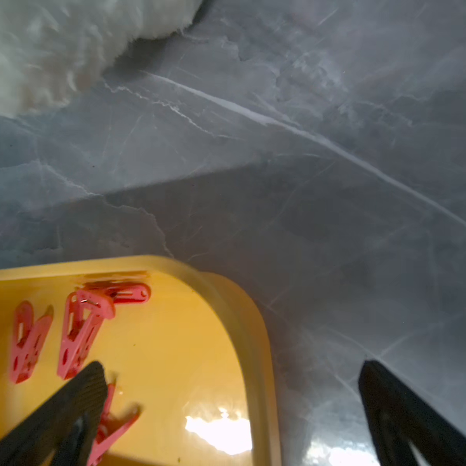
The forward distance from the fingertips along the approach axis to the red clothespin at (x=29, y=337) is 8.5 cm.
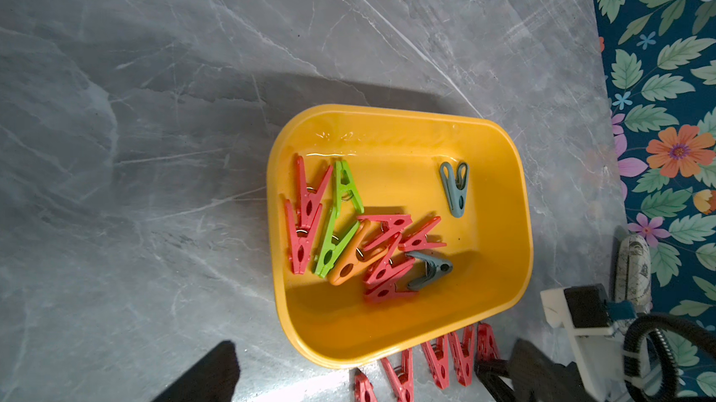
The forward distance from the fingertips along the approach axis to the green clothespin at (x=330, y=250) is 13.1 cm.
